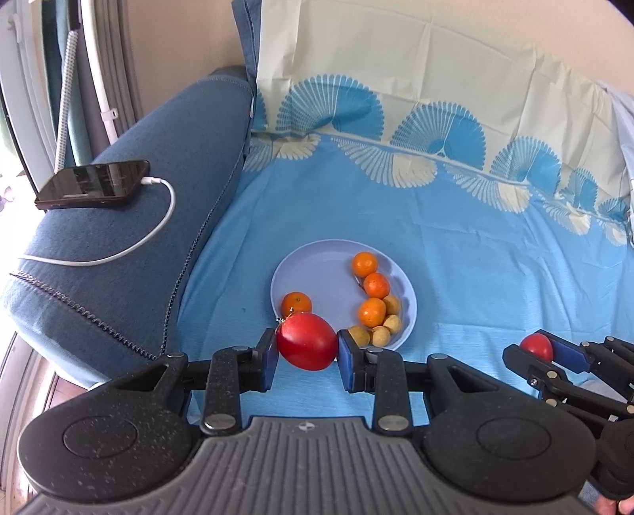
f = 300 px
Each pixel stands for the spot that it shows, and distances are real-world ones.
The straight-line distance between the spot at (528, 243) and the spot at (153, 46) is 1175 millimeters.
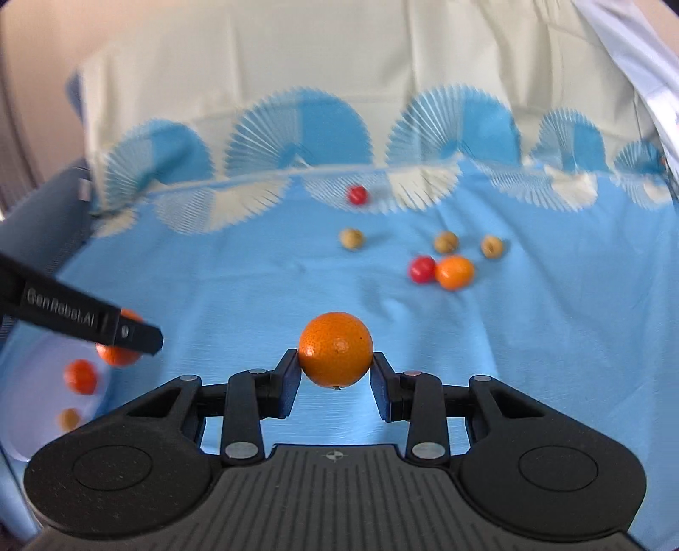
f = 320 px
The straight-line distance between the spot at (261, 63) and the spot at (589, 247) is 591 millimeters.
